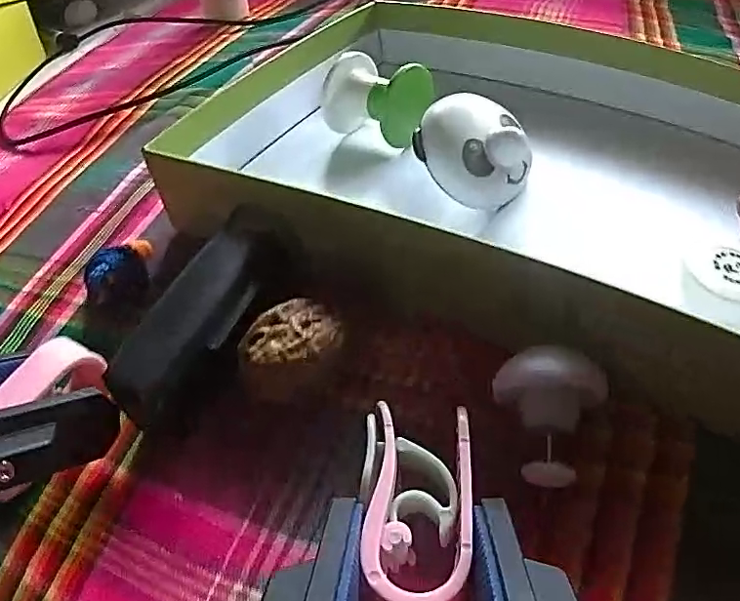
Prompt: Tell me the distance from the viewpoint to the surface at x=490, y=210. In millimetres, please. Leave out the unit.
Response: 193

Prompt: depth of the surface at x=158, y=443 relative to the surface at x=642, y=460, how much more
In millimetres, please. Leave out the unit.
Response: 24

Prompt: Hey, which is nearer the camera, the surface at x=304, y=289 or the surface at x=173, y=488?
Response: surface at x=173, y=488

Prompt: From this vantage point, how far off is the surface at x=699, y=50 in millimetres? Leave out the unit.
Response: 289

